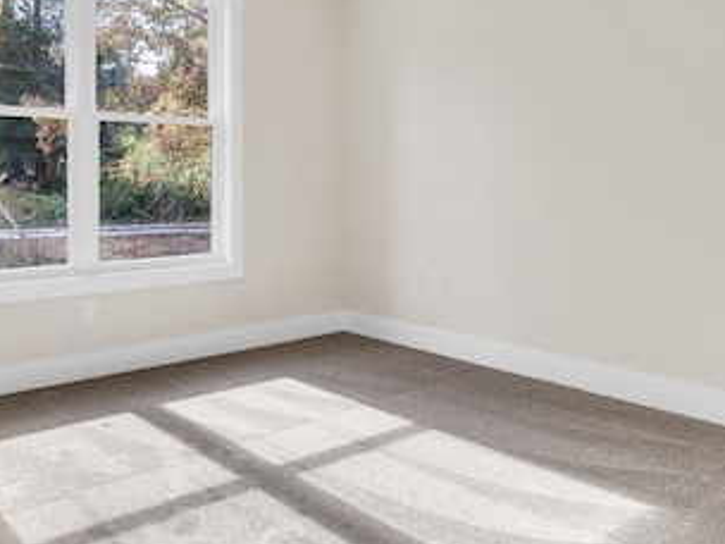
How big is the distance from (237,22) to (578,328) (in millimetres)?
2788

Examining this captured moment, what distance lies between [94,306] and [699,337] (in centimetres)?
313

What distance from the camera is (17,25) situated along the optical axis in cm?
354

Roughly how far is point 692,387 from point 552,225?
1.04 meters

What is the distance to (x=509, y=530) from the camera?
2.35 m

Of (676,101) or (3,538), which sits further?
(676,101)

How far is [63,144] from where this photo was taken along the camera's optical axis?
378cm

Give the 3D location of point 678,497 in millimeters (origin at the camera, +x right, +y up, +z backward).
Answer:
(1089, -766, -2600)

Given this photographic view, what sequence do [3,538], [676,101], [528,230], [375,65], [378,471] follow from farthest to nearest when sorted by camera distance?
[375,65] > [528,230] > [676,101] > [378,471] > [3,538]

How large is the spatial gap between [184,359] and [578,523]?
2.63m

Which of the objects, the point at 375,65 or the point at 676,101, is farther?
the point at 375,65

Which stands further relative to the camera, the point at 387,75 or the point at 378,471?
the point at 387,75

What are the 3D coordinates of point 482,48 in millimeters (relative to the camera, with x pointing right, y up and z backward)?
(712, 1344, -4084)

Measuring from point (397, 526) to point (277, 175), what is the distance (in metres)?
2.87

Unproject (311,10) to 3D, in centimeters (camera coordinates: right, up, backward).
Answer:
(-37, 187, -477)

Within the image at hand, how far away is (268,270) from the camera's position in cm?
474

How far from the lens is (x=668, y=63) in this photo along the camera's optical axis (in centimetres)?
332

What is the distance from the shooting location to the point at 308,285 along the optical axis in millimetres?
4995

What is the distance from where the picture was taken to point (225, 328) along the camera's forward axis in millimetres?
4531

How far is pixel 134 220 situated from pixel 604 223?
2.67 m

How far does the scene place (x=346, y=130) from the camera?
5027mm

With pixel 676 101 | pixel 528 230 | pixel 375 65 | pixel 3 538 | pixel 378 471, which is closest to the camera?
pixel 3 538

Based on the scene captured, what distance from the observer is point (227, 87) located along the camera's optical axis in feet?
14.5
